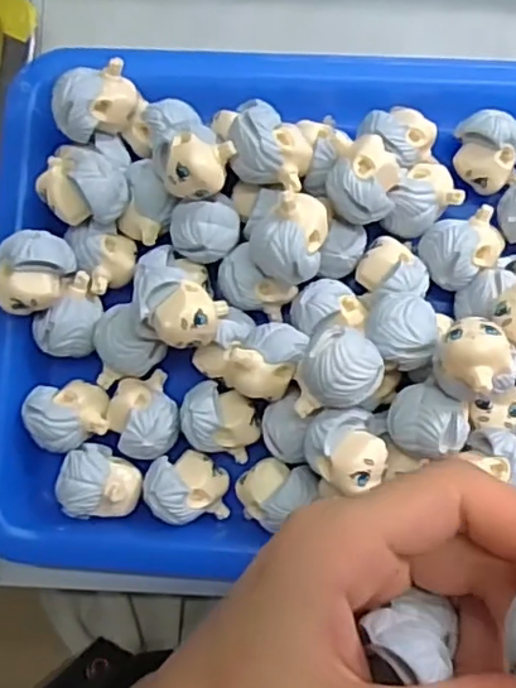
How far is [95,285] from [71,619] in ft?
0.63

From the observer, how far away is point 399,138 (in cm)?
23.4

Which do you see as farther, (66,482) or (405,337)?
(66,482)

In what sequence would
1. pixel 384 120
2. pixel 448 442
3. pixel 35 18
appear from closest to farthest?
pixel 448 442 < pixel 384 120 < pixel 35 18

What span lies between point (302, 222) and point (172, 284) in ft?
0.15

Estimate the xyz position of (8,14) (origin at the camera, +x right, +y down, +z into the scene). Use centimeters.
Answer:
(-9.2, -12.2, 26.3)

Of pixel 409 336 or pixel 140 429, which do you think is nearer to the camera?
pixel 409 336

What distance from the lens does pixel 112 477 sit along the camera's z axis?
0.24 m

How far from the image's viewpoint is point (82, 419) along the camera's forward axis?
244 mm

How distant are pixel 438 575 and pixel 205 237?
0.13 m

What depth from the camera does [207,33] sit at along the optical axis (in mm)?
268

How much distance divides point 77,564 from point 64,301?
3.49 inches

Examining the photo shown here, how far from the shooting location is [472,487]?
0.541ft

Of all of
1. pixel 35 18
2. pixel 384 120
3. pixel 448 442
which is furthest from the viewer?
pixel 35 18

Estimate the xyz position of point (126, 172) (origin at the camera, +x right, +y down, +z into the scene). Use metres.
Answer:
(-0.044, -0.059, 0.243)

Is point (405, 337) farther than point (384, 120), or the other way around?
point (384, 120)

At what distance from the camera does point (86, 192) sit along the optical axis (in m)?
0.23

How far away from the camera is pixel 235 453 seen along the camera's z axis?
0.813 ft

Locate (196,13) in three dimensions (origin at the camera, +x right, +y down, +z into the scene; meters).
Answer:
(-0.024, -0.129, 0.271)

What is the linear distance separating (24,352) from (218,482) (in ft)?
0.26

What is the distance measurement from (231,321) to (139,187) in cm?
5.6

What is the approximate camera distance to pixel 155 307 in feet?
0.73

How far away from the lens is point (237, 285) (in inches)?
9.37
